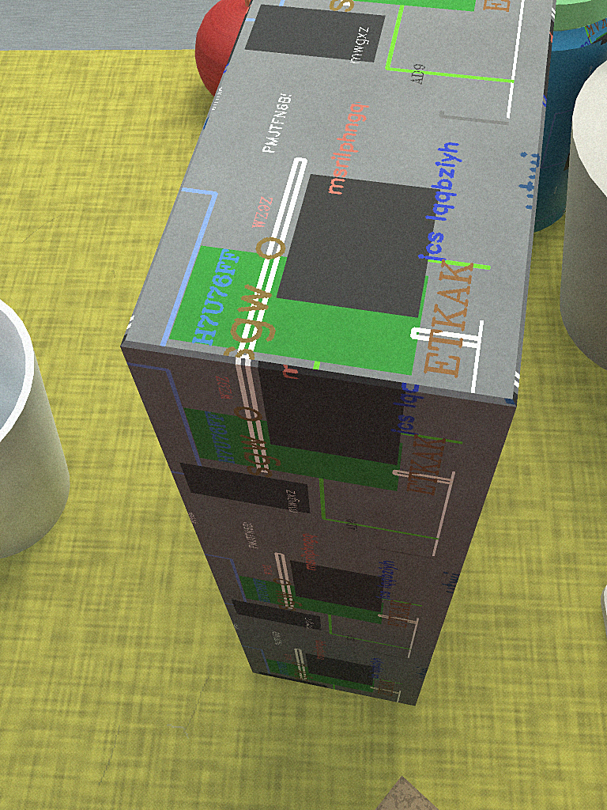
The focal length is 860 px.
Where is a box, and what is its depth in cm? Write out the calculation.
Position in the image: (348, 320)
Edge pixels: (131, 318), (521, 356)
Size in pixels = sqrt((521 - 131)^2 + (356 - 318)^2) = 392 px
Actual size ≈ 6.3 cm
Distance from the camera = focal length * actual size / size in pixels = 860 * 6.3 / 392 = 13.8 cm
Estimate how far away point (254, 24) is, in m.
0.177
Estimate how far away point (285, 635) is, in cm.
27.3
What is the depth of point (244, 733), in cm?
32.1
